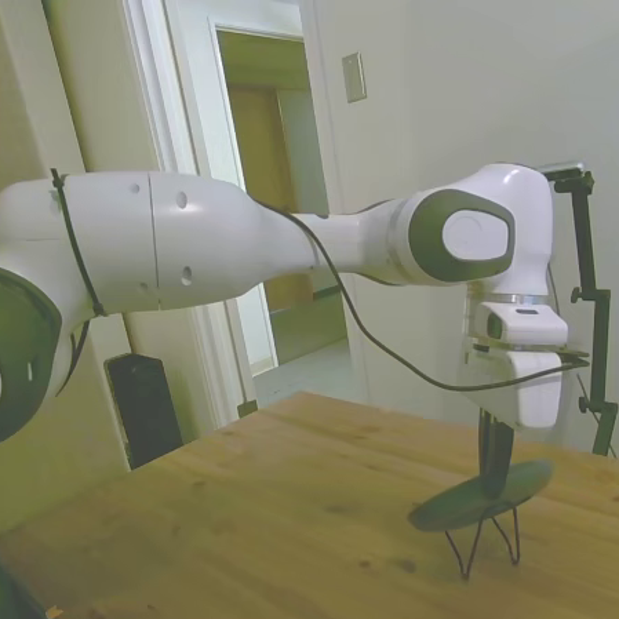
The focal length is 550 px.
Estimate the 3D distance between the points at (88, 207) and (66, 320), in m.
0.081
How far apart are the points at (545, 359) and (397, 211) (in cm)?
19.6
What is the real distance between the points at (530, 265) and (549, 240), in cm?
3.4
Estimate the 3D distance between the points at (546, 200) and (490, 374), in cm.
18.4
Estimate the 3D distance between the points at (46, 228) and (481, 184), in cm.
36.5
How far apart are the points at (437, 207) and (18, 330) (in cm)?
33.1
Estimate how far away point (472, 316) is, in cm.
56.1
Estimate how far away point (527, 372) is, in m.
0.490
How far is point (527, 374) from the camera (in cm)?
49.0
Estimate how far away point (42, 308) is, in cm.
35.3
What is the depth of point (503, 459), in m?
0.574
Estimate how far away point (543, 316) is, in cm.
52.2
